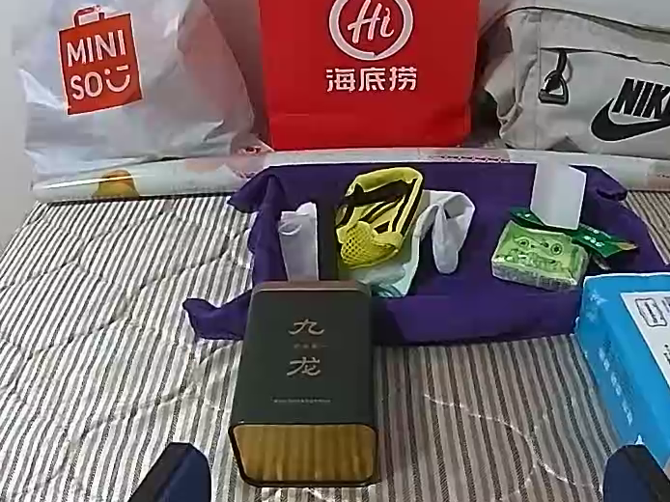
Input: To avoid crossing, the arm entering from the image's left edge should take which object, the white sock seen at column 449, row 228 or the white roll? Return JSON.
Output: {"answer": "the white roll"}
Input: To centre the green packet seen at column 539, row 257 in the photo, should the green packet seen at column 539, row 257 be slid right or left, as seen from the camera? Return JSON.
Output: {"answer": "left"}
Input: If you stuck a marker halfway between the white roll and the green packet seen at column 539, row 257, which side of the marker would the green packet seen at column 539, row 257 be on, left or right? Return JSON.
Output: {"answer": "right"}
